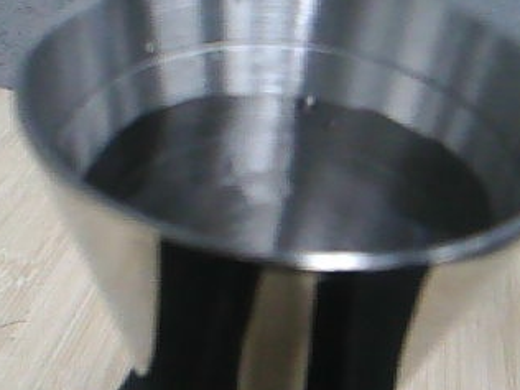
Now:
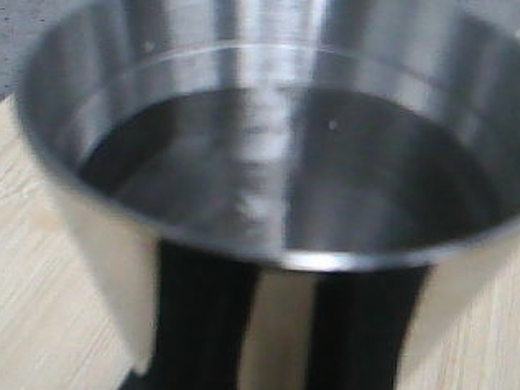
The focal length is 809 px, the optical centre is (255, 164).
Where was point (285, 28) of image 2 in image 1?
moved
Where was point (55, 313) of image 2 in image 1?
out of view
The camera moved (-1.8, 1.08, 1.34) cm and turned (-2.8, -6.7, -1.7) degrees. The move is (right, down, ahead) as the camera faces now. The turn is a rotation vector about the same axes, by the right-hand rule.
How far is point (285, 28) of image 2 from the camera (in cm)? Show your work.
In image 1: it moved, so can't triangulate
Depth ≈ 9.1 cm
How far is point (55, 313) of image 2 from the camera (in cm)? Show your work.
In image 1: out of view, so can't triangulate
Depth ≈ 19.9 cm
